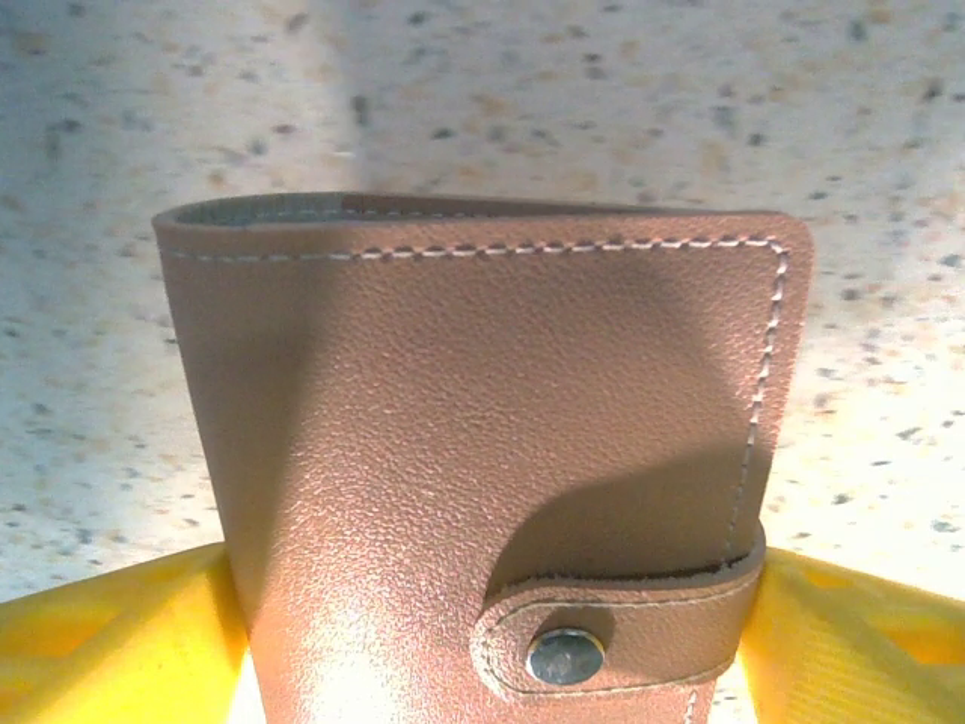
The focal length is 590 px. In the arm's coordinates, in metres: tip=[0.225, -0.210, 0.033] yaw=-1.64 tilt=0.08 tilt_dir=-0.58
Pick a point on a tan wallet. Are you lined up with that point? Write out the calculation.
Tan wallet: pixel (490, 418)
Going straight down, the gripper lands at: (490, 576)
Offset right in the image: about -0.001 m
Offset up in the image: about 0.037 m
Image right, in the arm's axes = (cos(yaw), sin(yaw)) = (cos(-1.64), sin(-1.64)) = (-0.069, -0.998)
Image up, in the arm's axes = (-sin(yaw), cos(yaw)) = (0.998, -0.069)
Move = offset right * image right + offset up * image up = -0.001 * (-0.069, -0.998) + 0.037 * (0.998, -0.069) = (0.037, -0.002) m
Goal = tip + move = (0.225, -0.210) + (0.037, -0.002) = (0.262, -0.212) m
Distance to move = sqrt(0.037^2 + (-0.002)^2) = 0.037 m
Lined up (within 0.02 m)? 0.037 >= 0.02, so no
